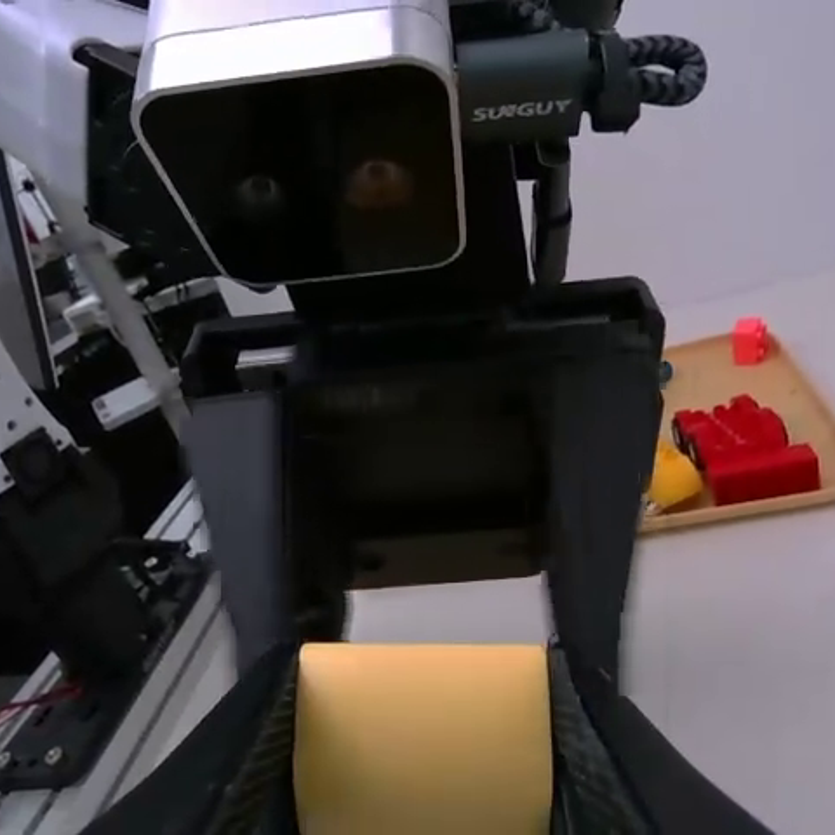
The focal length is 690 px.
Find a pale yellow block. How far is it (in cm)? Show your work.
Pixel: (421, 740)
Endpoints: (296, 739), (550, 739)
Apparent span = 550 - 296 = 254 px
True span ≈ 3.1 cm
Distance from the camera = focal length * true span / apparent span = 690 * 3.1 / 254 = 8.4 cm
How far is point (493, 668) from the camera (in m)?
0.084
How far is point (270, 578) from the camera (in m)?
0.113
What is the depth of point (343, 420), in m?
0.139
